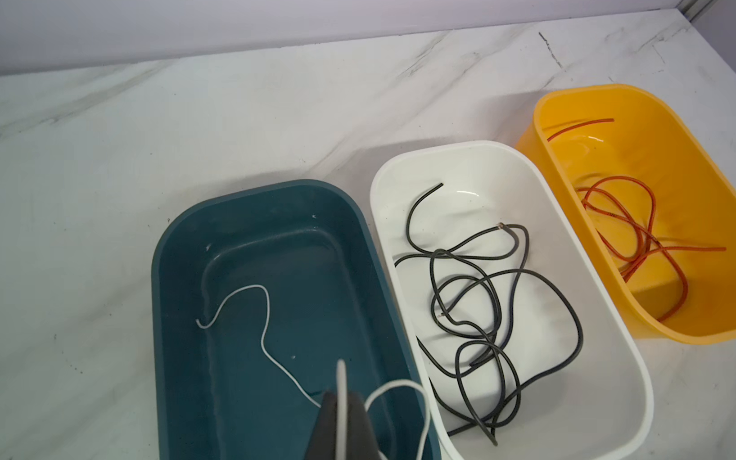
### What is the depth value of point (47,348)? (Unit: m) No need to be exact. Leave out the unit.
0.23

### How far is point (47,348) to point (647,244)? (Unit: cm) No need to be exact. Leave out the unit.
59

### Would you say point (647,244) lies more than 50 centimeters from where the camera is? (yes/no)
no

